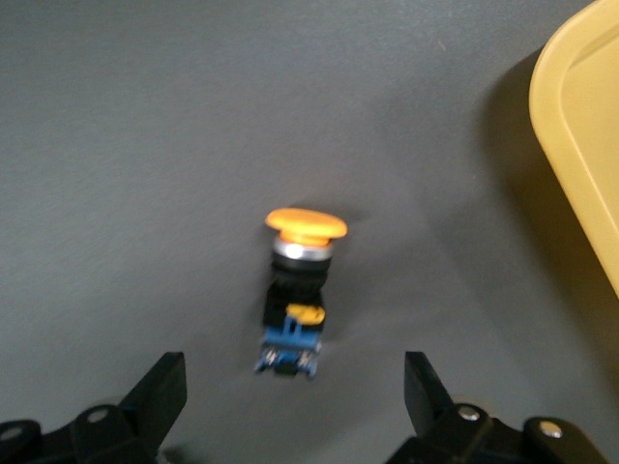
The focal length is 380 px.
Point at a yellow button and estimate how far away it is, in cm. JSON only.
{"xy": [308, 227], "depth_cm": 17.3}
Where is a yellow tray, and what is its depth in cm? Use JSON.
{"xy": [574, 82], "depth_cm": 19.2}
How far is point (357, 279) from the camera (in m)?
0.210
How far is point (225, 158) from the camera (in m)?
0.192
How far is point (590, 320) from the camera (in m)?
0.222
